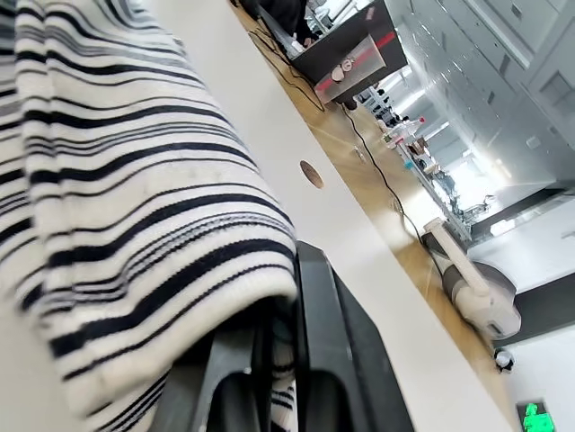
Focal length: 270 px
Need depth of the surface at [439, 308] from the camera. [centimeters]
49.7 cm.
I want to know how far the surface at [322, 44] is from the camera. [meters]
0.685 m.
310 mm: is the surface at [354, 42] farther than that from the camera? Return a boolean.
True
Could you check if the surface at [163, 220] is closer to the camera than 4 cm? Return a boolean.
False
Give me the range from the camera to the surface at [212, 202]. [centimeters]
7.3 cm.
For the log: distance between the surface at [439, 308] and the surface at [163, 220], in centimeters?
54.6 cm.
